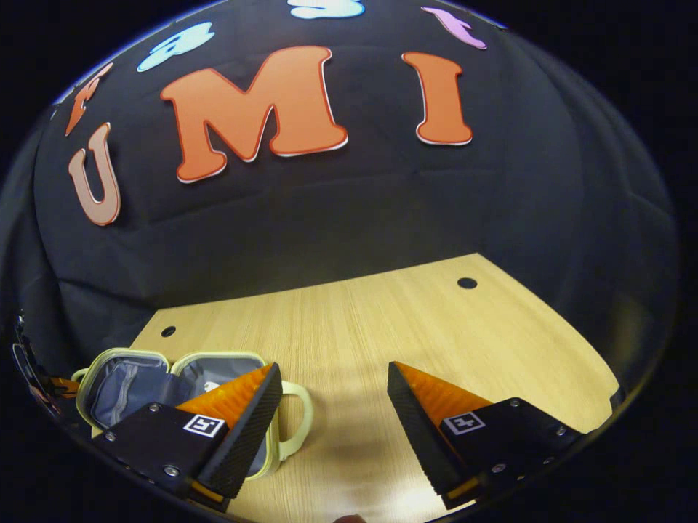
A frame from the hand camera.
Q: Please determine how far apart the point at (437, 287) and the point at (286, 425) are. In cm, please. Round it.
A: 48 cm.
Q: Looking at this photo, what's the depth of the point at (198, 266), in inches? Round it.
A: 20 in.
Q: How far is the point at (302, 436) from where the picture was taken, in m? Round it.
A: 0.24 m.
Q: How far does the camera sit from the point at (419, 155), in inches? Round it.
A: 17 in.
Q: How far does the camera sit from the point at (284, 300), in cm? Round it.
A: 58 cm.
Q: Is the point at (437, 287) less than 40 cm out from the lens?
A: No.
